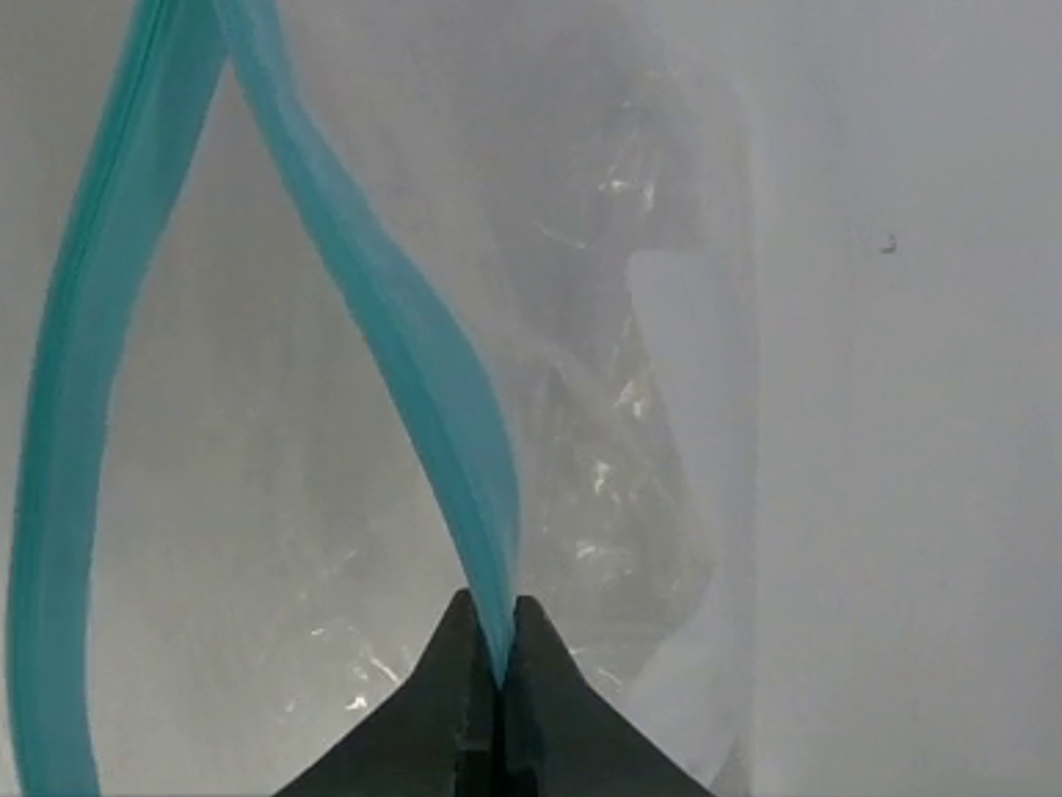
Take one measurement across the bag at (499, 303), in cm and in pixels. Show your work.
Physical span ≈ 16.9 cm
Edge pixels: (48, 303), (748, 303)
Span in pixels = 748 − 48 = 700 px
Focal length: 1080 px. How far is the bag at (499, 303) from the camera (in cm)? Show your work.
Distance = focal length × physical span / span in pixels = 1080 × 16.9 / 700 = 26.1 cm
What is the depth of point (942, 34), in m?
0.280
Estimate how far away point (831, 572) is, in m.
0.293
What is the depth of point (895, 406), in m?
0.290
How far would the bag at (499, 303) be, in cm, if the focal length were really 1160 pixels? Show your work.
Distance = focal length × physical span / span in pixels = 1160 × 16.9 / 700 = 28.0 cm
